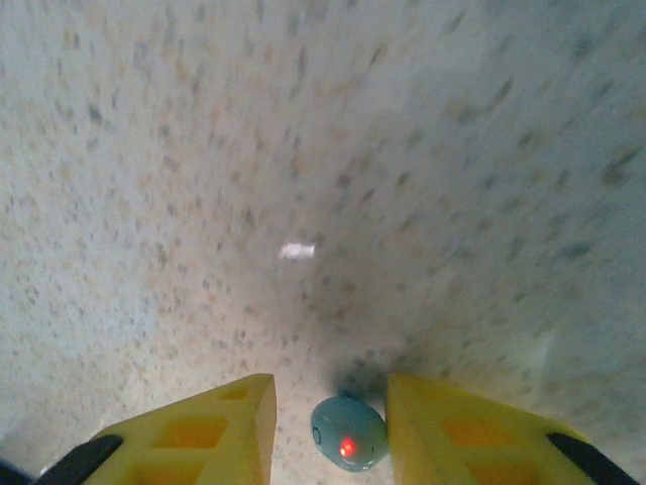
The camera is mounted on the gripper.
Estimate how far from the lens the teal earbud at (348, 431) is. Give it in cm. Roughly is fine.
~9 centimeters.
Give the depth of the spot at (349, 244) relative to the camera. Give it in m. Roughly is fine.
~0.08 meters.
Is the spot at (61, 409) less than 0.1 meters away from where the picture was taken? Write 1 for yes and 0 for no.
0
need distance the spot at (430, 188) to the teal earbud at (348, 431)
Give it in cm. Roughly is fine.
~6 centimeters.
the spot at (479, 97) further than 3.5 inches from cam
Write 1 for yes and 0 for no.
0
